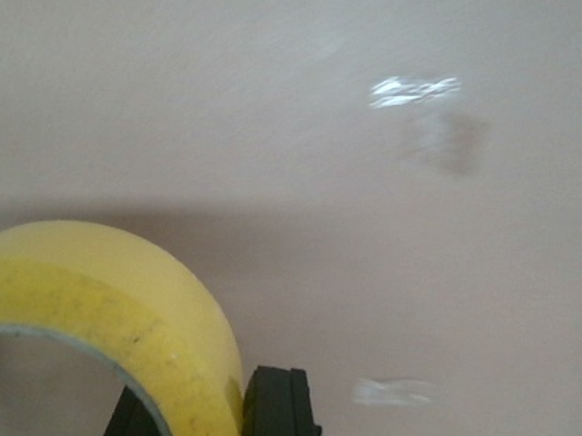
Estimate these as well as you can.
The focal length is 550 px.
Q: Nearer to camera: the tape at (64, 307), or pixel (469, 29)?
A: tape at (64, 307)
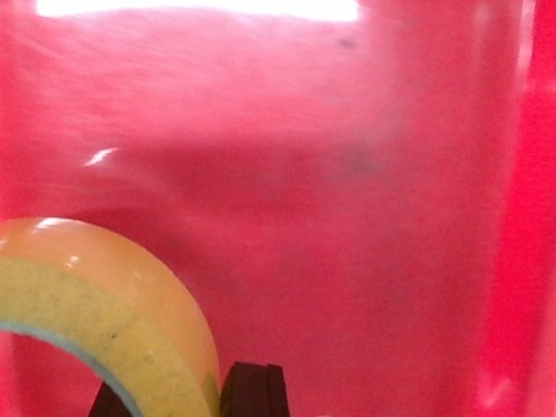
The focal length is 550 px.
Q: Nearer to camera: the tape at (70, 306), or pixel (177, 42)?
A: tape at (70, 306)
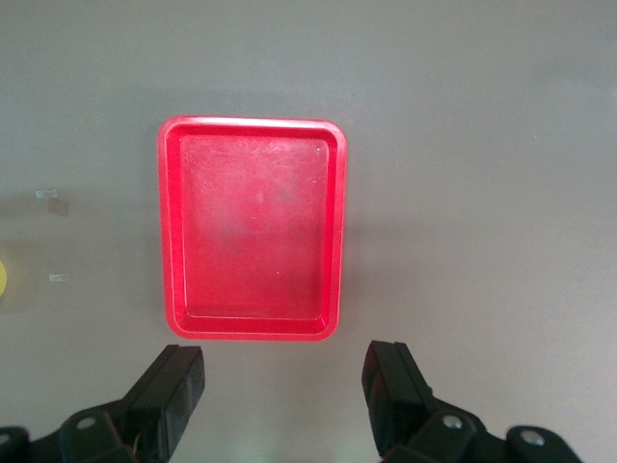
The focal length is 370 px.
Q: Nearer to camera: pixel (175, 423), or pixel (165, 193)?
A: pixel (175, 423)
